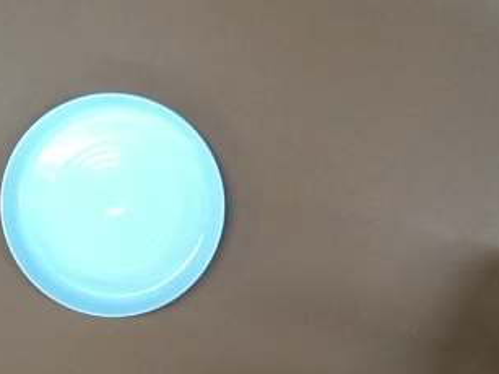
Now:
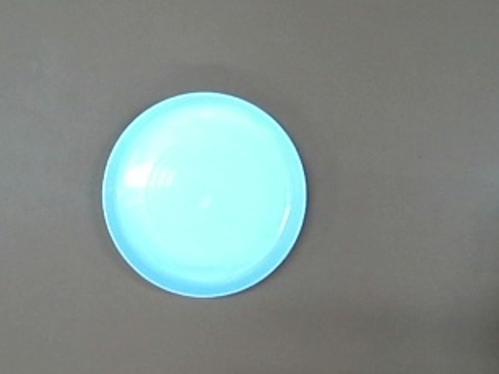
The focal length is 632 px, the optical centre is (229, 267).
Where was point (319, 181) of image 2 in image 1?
[239, 205]
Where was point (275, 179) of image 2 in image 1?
[193, 197]
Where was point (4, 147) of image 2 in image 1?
out of view
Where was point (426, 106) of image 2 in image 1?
[363, 139]
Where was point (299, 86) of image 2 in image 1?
[231, 100]
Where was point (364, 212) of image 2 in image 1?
[285, 243]
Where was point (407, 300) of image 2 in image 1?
[319, 340]
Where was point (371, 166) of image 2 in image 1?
[297, 195]
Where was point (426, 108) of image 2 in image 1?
[363, 141]
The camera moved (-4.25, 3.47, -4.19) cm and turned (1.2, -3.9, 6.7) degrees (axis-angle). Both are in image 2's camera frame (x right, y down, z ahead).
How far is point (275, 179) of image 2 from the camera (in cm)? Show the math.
In image 1: (193, 197)
Lens distortion: small
Without the rotation = (193, 197) rotated by (-1.2, 3.9, -6.7) degrees = (229, 213)
Shift in x = 229 − 275 = -46 px
Pixels from centre = 229 − 229 = 0 px
Depth = (focal length × move right − pixels from centre × move ahead) ÷ shift = (632 × (-4.25) − 0 × (-4.19)) ÷ (-46) = (-2686 − 0) ÷ (-46) = -2686 ÷ (-46) = 58.4 cm
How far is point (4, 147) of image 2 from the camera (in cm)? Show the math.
In image 1: out of view, so can't triangulate
Estimated depth ≈ 58.7 cm
